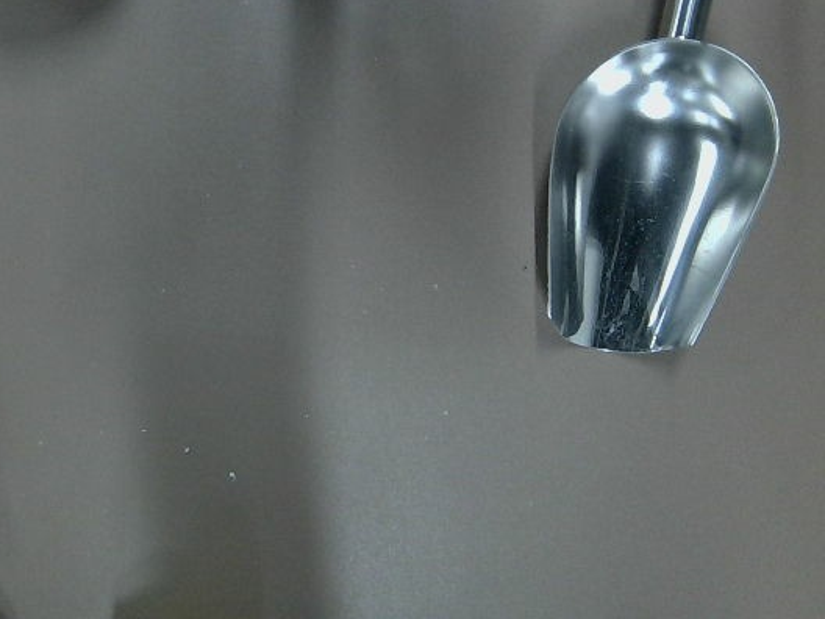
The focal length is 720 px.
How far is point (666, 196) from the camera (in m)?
0.326
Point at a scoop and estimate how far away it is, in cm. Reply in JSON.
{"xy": [666, 141], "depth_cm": 32.2}
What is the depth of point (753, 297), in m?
0.354
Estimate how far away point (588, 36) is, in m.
0.360
